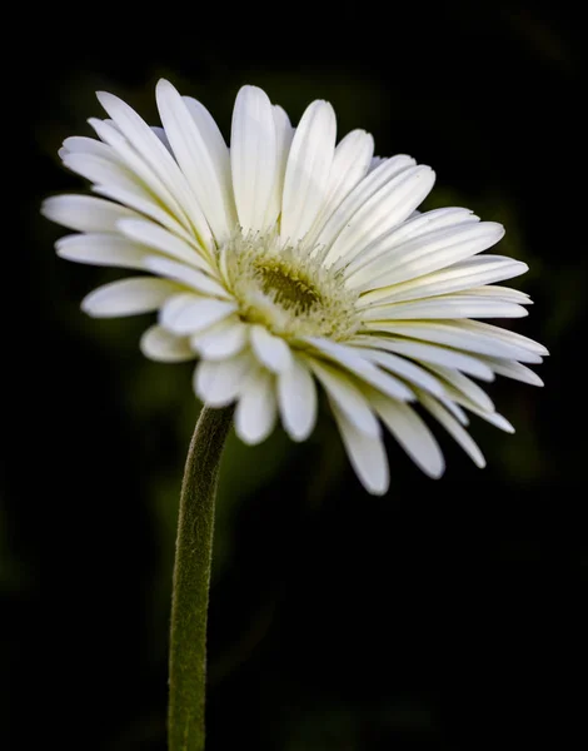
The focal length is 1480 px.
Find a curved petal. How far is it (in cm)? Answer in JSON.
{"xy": [197, 160], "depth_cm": 26.5}
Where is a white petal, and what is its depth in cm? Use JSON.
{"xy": [461, 338], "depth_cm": 23.8}
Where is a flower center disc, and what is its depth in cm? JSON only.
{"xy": [288, 288], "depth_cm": 27.7}
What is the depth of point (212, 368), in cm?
20.9
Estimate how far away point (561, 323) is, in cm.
35.2
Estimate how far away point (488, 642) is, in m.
0.359
